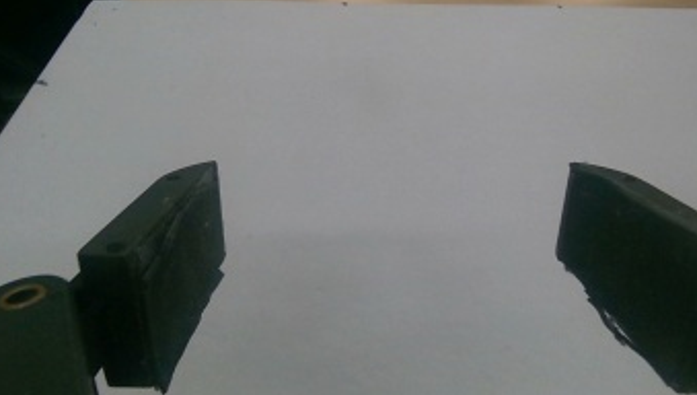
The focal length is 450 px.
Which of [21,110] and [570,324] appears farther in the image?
[21,110]

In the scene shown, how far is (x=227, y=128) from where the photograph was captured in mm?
249

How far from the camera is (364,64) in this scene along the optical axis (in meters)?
0.309

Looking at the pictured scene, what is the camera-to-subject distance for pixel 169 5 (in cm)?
35.3

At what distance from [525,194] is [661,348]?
0.528 feet

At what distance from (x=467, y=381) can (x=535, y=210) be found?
0.330 feet

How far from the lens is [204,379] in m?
0.153

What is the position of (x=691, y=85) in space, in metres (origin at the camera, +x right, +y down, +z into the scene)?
(0.254, -0.083, 0.326)

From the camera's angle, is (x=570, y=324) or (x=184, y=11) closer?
(x=570, y=324)

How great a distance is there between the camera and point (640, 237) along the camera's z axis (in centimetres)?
8.0

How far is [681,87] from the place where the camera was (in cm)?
32.3

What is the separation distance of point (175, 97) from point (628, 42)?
0.358 meters

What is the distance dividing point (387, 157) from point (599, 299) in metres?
0.162

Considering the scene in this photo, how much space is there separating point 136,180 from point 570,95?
27.6 centimetres

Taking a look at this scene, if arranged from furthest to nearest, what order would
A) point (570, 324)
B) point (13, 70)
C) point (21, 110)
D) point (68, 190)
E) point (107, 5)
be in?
point (13, 70), point (107, 5), point (21, 110), point (68, 190), point (570, 324)

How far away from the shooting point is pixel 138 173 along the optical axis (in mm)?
218

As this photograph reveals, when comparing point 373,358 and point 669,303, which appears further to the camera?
point 373,358

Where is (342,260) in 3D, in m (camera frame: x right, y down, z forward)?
(-0.003, 0.027, 0.193)

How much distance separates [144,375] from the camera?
0.233 feet

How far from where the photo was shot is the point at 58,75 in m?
0.274

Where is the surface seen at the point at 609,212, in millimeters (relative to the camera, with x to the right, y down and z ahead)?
(50, 3, 86)

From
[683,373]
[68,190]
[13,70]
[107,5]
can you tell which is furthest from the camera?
[13,70]

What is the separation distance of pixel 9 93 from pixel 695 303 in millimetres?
1525
